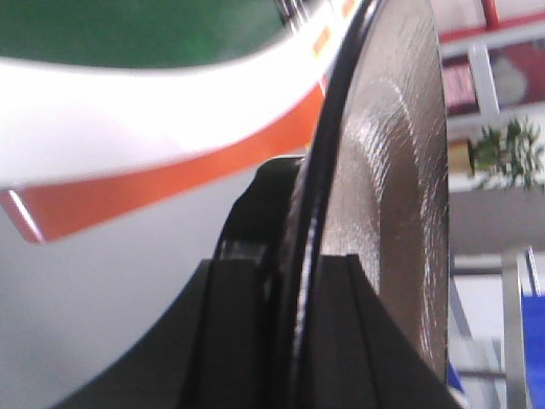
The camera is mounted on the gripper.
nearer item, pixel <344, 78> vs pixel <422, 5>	pixel <344, 78>
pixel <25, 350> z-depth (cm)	119.0
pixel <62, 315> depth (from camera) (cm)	127.7
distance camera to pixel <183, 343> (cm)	8.5
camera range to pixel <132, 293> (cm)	151.9
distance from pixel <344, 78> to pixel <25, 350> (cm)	126.3
